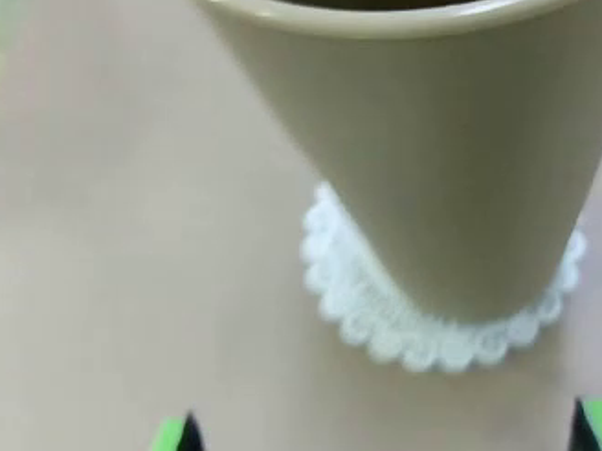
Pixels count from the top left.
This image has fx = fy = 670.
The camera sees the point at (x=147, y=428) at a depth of 23 cm.
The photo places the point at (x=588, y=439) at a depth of 12 cm.
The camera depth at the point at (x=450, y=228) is 13 cm.
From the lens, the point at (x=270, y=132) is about 26 cm away.
